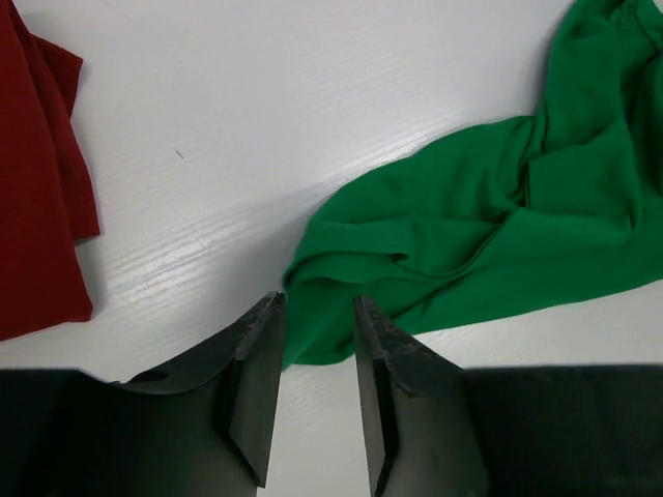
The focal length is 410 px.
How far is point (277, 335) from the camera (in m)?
0.099
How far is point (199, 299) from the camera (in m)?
0.264
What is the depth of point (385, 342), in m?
0.093
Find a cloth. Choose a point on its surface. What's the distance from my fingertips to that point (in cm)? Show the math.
Where the fingertips would meet: pixel (318, 298), depth ≈ 14.9 cm
Cloth: pixel (47, 199), depth ≈ 21.0 cm
Ahead = object depth - fingertip depth = 21.0 - 14.9 = 6.1 cm
Right of the fingertips ≈ -14.4 cm
Down from the fingertips ≈ -4.5 cm
Distance = sqrt(ahead^2 + right^2 + down^2) = sqrt(6.1^2 + (-14.4)^2 + (-4.5)^2) = 16.3 cm
